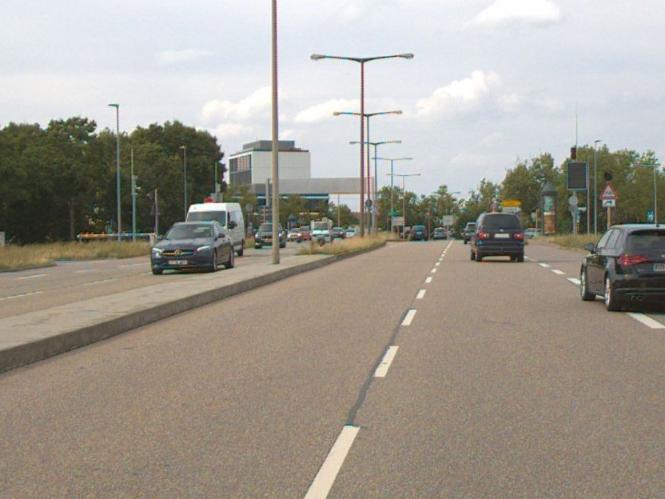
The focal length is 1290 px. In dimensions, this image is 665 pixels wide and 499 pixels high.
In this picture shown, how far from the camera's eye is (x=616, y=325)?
60.2 feet

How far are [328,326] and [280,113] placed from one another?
1894 centimetres

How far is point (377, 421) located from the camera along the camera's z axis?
948 centimetres

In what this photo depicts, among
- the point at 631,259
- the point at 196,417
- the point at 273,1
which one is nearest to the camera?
the point at 196,417

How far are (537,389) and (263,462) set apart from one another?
4061mm

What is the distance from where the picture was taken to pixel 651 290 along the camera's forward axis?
20.0 metres

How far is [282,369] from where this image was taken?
12879 millimetres

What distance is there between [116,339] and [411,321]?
15.5 ft

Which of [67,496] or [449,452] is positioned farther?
[449,452]

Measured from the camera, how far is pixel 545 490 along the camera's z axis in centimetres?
713

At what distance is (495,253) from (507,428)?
1427 inches

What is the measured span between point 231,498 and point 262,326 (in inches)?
435

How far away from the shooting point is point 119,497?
23.0ft

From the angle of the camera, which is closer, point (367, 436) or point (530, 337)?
point (367, 436)

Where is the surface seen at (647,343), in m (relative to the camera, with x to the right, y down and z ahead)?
(3.87, 1.11, 15.66)

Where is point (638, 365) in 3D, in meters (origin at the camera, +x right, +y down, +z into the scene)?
(3.19, 1.16, 13.33)

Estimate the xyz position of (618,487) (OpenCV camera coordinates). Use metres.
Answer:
(1.59, 1.27, 7.15)

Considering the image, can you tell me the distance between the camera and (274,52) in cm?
3642

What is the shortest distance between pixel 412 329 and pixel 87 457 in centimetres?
979

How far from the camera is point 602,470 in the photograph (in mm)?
7687

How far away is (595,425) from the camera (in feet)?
30.5

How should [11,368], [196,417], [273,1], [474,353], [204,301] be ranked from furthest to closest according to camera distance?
[273,1] → [204,301] → [474,353] → [11,368] → [196,417]

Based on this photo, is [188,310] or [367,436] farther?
[188,310]
